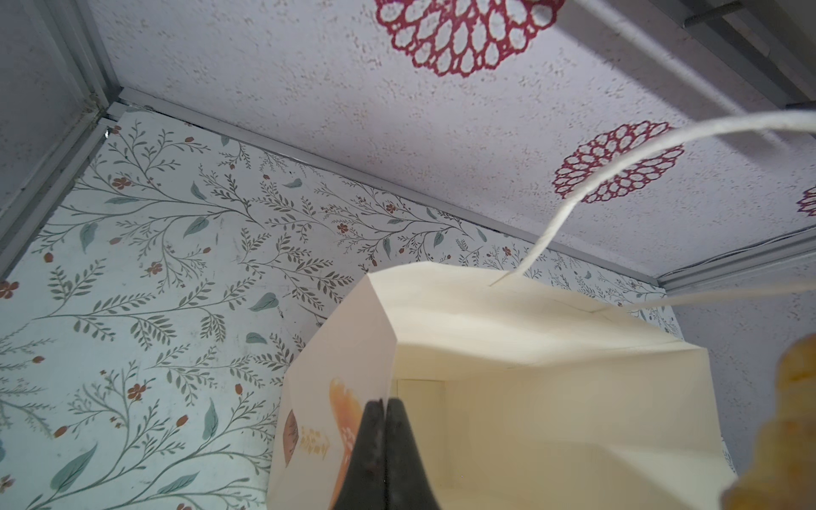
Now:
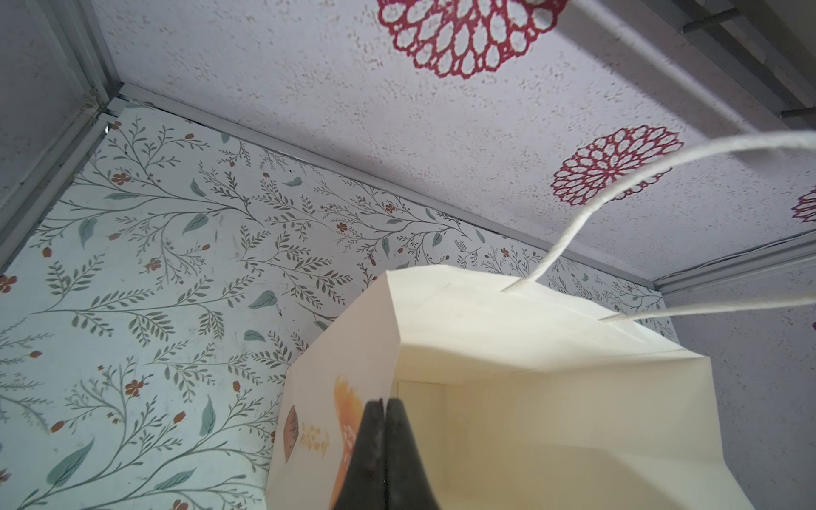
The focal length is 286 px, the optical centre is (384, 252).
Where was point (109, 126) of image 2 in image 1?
[108, 131]
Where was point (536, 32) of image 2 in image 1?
[535, 29]
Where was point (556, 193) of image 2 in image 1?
[558, 190]
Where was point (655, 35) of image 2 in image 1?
[656, 29]
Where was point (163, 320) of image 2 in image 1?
[165, 324]
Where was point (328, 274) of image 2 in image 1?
[329, 275]
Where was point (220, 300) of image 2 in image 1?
[222, 303]
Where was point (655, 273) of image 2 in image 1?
[659, 269]
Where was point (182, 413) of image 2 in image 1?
[185, 417]
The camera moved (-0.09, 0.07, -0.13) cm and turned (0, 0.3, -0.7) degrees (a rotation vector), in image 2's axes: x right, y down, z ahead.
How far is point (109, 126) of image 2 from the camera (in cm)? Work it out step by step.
Same point in image 1: (108, 131)
Lens distortion: small
Corrected for the turn = (108, 131) rotated by (0, -0.3, 0.7) degrees = (107, 127)
Parallax in x = 107 - 109 = -2 px, too small to triangulate
Depth by eye ~ 35.0 cm
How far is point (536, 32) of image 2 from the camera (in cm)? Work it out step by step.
Same point in image 1: (535, 29)
Lens distortion: small, but non-square pixels can throw off triangulation
Depth by eye ~ 31.4 cm
